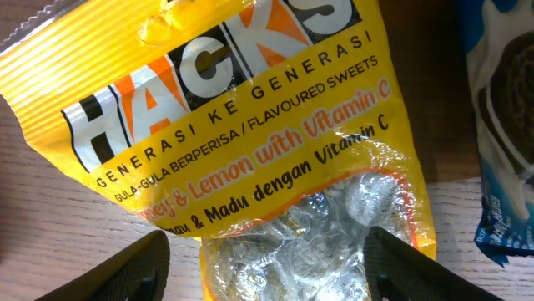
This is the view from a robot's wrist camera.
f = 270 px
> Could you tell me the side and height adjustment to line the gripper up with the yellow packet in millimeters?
14 mm to the left, 51 mm up.
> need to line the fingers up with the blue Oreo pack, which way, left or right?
Right.
